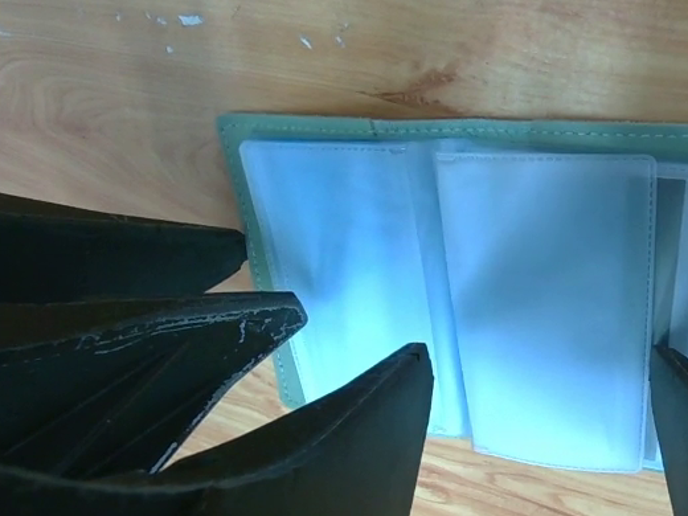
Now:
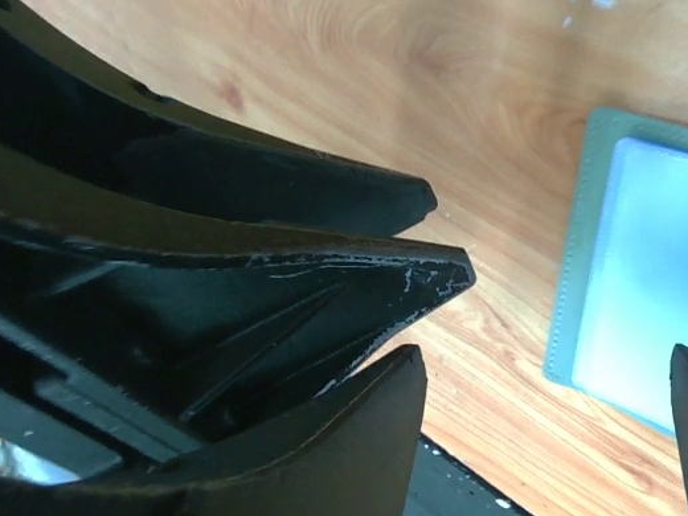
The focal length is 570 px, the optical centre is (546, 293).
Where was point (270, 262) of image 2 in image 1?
moved
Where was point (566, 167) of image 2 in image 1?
[234, 197]
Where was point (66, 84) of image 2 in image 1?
moved
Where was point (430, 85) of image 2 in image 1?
[82, 149]
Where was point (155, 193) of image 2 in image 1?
out of view
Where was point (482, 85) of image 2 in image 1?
[126, 136]
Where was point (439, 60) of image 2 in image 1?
[78, 121]
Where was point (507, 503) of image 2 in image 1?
out of view
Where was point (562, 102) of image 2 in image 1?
[202, 133]
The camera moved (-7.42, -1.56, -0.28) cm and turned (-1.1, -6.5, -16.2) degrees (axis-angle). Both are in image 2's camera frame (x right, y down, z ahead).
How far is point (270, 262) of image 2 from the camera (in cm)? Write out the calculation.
Same point in image 1: it moved, so can't triangulate
Depth by eye ~ 12.3 cm
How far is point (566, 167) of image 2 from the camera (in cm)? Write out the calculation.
Same point in image 1: (234, 197)
Lens distortion: small
With the camera's turn undone = (234, 197) rotated by (1.1, 6.5, 16.2) degrees = (349, 120)
Shift in x = 349 - 566 = -217 px
Pixels from centre = 349 - 546 = -197 px
Depth = (focal length * move right - pixels from centre * move ahead) / shift = (570 * (-7.42) - (-197) * (-0.28)) / (-217) = (-4229.4 - 55.16) / (-217) = -4284.56 / (-217) = 19.7 cm
